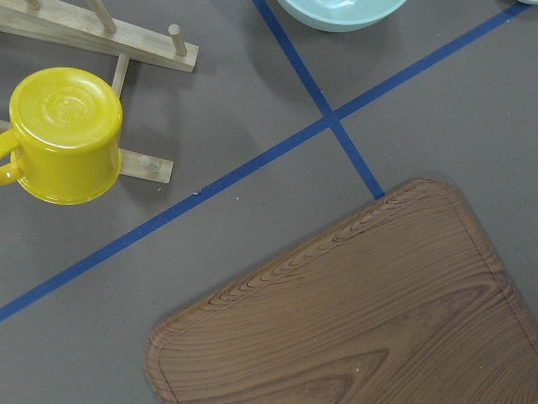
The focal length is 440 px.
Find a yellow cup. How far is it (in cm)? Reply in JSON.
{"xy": [62, 140], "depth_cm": 26.0}
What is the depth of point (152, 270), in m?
0.363
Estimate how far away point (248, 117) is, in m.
0.379
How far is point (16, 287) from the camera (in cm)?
35.7
